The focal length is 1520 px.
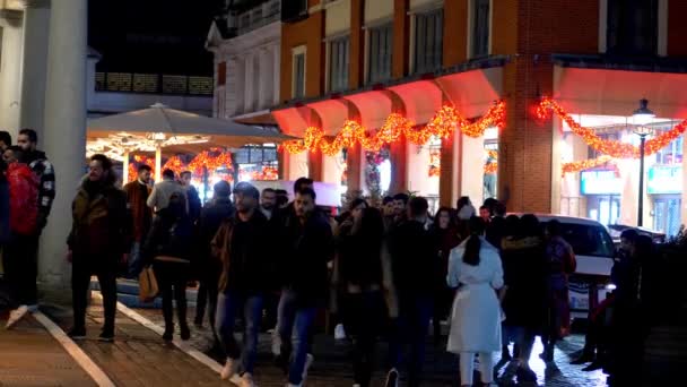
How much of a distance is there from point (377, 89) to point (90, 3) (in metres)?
41.5

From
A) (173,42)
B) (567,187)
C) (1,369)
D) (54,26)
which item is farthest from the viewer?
(173,42)

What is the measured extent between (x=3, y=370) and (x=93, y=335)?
344 cm

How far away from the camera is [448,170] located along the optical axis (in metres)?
35.9

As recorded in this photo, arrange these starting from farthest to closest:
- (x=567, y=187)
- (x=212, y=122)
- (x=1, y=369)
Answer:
(x=567, y=187)
(x=212, y=122)
(x=1, y=369)

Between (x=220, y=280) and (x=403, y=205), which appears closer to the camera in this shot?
(x=220, y=280)

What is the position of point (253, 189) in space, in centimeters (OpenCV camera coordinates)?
(-80, -4, 1363)

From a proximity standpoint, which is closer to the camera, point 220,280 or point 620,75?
point 220,280

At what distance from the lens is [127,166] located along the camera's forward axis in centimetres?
3384

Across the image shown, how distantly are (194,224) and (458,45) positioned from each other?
18.3 meters

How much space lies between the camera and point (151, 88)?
71.9m

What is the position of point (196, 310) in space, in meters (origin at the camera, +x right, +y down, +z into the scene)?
(-2.05, 1.63, 21.20)

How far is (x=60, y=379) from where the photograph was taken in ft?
42.8

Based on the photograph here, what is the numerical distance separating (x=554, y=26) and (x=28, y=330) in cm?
1800

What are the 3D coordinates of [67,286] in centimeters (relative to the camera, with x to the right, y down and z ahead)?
(-363, 122, 1998)

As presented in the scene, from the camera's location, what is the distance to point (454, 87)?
34.6m

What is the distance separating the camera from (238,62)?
54.9 metres

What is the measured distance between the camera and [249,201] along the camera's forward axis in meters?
13.6

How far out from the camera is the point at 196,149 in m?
31.6

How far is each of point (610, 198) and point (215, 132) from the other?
15.1 metres

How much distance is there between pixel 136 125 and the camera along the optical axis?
25594mm

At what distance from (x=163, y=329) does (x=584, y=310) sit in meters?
6.93

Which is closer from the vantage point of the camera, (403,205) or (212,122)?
(403,205)
